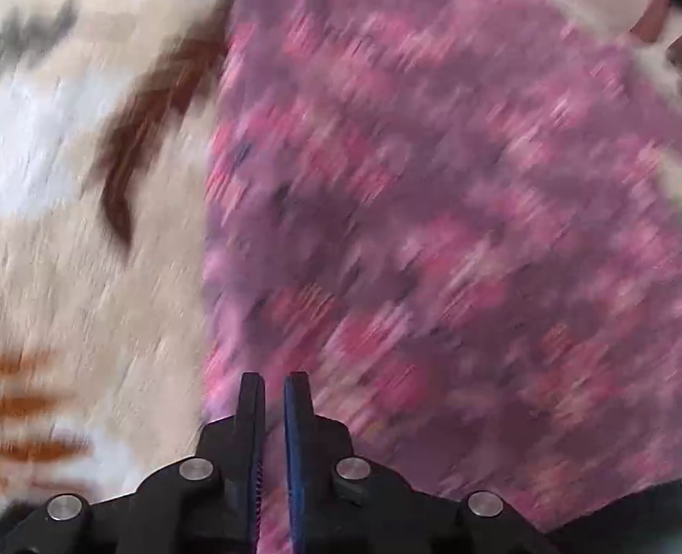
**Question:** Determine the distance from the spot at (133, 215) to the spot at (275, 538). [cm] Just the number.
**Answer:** 14.0

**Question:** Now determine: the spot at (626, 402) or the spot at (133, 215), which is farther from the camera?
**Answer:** spot at (626, 402)

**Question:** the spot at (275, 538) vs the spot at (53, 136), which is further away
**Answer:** spot at (53, 136)

